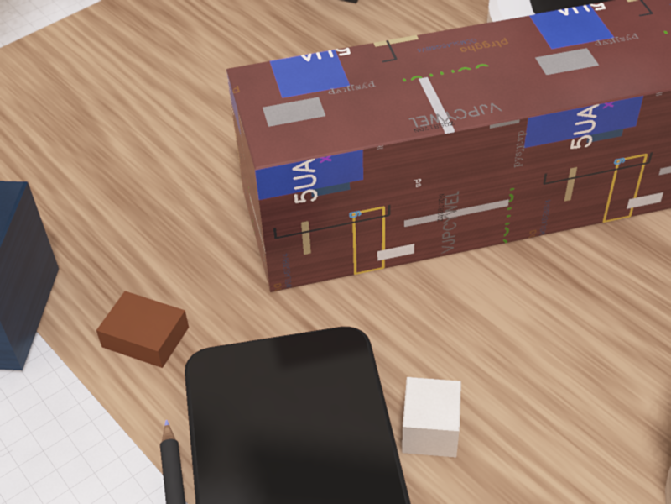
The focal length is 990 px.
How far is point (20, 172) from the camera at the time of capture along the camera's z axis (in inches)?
19.42

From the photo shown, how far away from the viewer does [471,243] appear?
1.455ft

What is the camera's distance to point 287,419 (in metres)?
0.381

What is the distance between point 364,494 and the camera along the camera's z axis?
358 mm

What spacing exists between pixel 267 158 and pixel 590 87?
13.6cm

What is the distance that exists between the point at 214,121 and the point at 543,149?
0.184 meters

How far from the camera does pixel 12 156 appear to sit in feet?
1.645

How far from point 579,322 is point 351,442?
11.5cm

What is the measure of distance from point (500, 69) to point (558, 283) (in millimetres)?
96

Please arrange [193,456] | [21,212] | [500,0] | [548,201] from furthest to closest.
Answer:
[500,0]
[548,201]
[21,212]
[193,456]

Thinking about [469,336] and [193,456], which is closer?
[193,456]

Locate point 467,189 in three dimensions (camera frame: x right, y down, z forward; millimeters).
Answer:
(56, -26, 418)

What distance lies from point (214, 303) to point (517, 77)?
161mm

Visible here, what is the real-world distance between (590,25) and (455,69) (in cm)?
6.8

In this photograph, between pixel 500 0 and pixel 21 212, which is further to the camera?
pixel 500 0

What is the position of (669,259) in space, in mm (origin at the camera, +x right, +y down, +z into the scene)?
(149, 4, 441)

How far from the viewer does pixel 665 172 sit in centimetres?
44.1

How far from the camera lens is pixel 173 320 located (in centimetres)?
41.1

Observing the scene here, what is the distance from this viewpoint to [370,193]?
0.405m

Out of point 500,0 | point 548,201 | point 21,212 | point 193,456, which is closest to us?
point 193,456

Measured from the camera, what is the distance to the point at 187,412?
39.5 cm

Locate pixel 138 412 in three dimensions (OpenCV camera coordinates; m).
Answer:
(-0.078, 0.064, 0.395)
